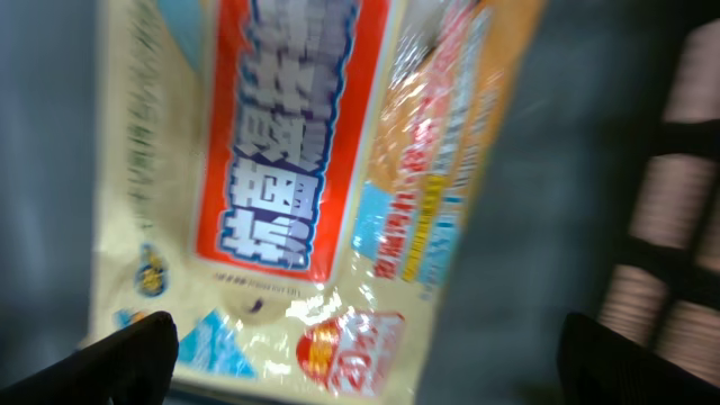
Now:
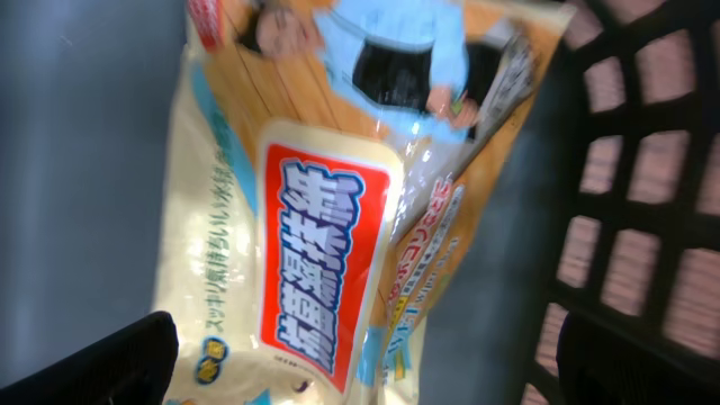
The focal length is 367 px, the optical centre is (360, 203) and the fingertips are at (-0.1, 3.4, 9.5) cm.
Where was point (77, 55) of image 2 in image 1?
out of view
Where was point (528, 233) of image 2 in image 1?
[624, 68]
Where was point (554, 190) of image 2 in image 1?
[656, 2]
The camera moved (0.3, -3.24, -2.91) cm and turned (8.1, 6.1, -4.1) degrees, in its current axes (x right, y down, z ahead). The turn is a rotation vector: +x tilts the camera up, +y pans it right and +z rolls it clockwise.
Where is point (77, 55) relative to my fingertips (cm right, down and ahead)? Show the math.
Same point in image 1: out of view, so can't triangulate
Estimated depth: about 14.1 cm
Right of the camera: about -11.1 cm
Down from the camera: about -5.8 cm
From the fingertips = (right, down, depth) - fingertips = (-11.1, -5.8, 14.1) - (-0.1, 3.4, 9.5) = (-11.0, -9.2, 4.6) cm
Between the fingers? no
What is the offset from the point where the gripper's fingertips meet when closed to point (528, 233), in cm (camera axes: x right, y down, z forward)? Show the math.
Same point in image 1: (624, 68)
Lens distortion: small
Without the rotation = (624, 68) rotated by (-8.1, -6.1, 4.1) degrees = (567, 147)
Parallax in y = 147 - 233 = -86 px
Pixels from centre = 147 - 203 = -56 px
Depth = (focal length * move down - pixels from centre * move ahead) / parallax = (367 * (-3.24) - (-56) * (-2.91)) / (-86) = (-1189.08 - 162.96) / (-86) = -1352.04 / (-86) = 15.7 cm
Right of the camera = (x - centre x) * depth / focal length = (528 - 360) * 15.7 / 367 = 7.2 cm
Down from the camera = (y - centre y) * depth / focal length = (233 - 203) * 15.7 / 367 = 1.3 cm
From the fingertips = (right, down, depth) - fingertips = (7.2, 1.3, 15.7) - (-0.1, 3.4, 9.5) = (7.3, -2.1, 6.2) cm
Between the fingers? no
